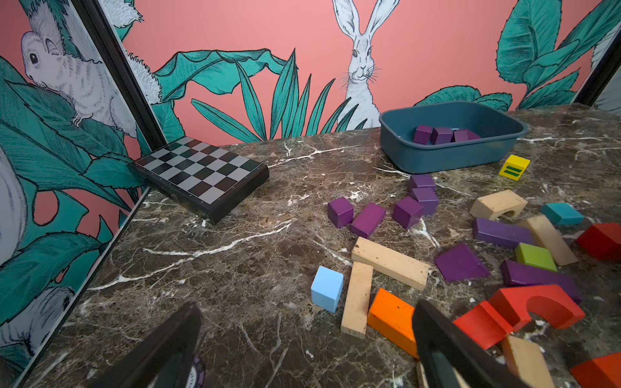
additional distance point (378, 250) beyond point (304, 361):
7.1 cm.
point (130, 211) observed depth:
46.5 cm.
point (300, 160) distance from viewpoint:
48.2 cm.
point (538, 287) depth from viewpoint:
22.1 cm.
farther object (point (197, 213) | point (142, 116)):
Point (142, 116).
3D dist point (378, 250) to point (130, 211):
50.4 cm.
